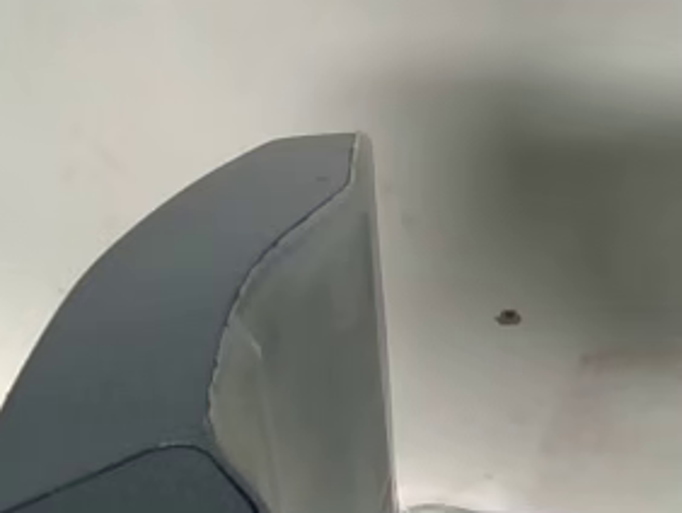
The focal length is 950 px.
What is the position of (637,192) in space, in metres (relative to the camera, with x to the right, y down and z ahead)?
(0.085, -0.018, 0.269)

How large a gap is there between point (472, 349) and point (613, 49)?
0.114 m

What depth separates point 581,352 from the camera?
308 mm

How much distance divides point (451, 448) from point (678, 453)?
8.0 centimetres

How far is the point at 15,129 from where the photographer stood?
0.935 feet

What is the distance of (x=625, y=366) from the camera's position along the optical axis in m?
0.310

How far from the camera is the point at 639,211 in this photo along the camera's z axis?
27.3 cm

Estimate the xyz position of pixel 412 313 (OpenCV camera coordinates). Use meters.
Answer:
(0.023, 0.018, 0.308)

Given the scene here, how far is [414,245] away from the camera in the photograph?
0.956ft

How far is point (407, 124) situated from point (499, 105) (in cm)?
2.6

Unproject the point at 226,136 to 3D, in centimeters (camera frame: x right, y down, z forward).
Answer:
(-3.3, -3.5, 27.6)

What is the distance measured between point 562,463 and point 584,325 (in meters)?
0.067

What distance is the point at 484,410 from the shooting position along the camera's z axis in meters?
0.331

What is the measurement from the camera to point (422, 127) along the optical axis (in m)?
0.265

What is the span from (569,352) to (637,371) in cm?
2.4

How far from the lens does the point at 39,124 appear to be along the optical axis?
28.3 centimetres

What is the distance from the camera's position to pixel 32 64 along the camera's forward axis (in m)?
0.270
